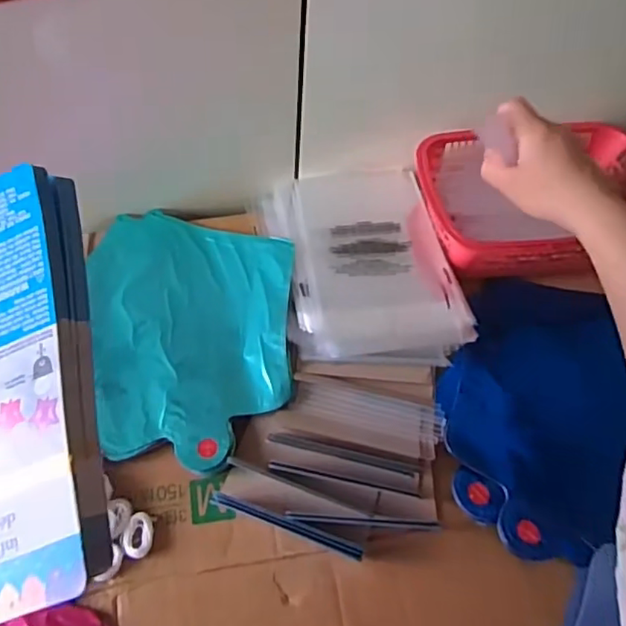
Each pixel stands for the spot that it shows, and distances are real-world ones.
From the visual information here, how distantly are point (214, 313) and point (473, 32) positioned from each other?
42.7 cm

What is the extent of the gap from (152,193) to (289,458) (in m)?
0.341

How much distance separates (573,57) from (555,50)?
2.2 centimetres

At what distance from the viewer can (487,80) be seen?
2.262 feet

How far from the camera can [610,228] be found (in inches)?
16.75

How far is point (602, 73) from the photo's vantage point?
0.674m

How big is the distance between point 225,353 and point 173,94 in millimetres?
314

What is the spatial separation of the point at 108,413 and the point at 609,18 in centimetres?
63.5

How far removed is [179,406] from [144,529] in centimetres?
9.7

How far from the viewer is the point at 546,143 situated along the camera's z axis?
459 mm

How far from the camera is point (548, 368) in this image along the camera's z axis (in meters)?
0.649

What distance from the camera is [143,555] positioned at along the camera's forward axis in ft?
1.465

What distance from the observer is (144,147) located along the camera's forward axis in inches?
24.84

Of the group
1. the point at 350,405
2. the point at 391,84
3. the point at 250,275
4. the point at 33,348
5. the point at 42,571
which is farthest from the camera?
the point at 391,84

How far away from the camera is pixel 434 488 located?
0.489 metres

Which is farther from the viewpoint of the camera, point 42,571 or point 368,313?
point 368,313

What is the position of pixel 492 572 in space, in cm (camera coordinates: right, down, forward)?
(12.9, 18.9, 46.9)

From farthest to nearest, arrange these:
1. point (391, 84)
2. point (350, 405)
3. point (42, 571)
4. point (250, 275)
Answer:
point (391, 84)
point (250, 275)
point (350, 405)
point (42, 571)

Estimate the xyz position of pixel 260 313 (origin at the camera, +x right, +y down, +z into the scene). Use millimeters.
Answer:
(-49, 0, 536)

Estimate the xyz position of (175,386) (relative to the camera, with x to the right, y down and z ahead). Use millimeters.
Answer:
(-120, 63, 503)

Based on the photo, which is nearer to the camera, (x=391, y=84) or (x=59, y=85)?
(x=59, y=85)

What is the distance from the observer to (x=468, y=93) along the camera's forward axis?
694mm

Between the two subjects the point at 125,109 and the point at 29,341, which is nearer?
the point at 29,341
